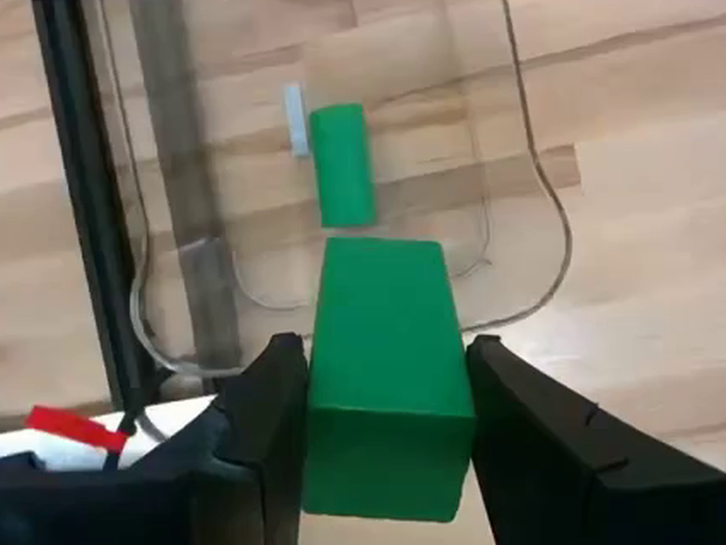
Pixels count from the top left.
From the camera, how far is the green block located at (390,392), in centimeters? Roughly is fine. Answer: The camera is 9 cm from the green block located at (390,392).
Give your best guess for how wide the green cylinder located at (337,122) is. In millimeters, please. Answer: About 27 mm across.
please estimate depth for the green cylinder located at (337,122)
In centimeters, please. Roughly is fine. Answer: Looks like 28 cm.
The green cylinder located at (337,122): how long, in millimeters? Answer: 59 mm.
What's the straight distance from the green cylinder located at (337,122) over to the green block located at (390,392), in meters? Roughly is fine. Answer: About 0.20 m apart.
